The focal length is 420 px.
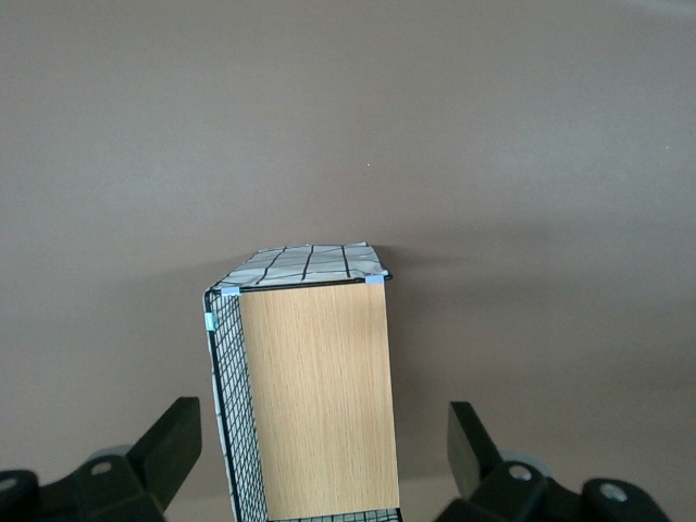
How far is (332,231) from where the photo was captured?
0.553 m

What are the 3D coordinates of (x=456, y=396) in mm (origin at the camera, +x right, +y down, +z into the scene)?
(151, 186, 603)

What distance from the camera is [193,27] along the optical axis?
1.668 feet

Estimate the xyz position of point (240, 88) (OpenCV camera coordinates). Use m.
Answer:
(-0.136, -0.220, 0.519)

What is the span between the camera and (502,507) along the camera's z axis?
3.39 inches

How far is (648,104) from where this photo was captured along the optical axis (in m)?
0.536

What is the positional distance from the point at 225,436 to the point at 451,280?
342 millimetres

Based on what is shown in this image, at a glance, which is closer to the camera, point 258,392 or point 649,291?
point 258,392

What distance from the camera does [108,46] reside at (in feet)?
1.674

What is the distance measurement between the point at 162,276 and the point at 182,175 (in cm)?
13.4

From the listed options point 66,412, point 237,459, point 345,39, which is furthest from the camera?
point 66,412

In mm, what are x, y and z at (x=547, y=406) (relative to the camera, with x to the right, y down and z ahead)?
(278, 197, 593)

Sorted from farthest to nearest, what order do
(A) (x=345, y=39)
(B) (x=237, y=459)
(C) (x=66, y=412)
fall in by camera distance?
(C) (x=66, y=412) → (A) (x=345, y=39) → (B) (x=237, y=459)

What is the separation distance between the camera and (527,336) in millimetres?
576

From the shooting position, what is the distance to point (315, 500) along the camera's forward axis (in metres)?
0.429

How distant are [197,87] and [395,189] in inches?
10.88

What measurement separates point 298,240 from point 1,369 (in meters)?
0.368

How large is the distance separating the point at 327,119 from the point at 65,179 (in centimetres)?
34.1

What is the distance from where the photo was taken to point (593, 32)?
0.520 m

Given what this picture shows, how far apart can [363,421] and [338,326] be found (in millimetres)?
99

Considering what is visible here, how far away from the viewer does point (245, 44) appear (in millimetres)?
512

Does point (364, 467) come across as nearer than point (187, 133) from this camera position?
Yes

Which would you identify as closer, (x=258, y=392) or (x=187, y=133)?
(x=258, y=392)
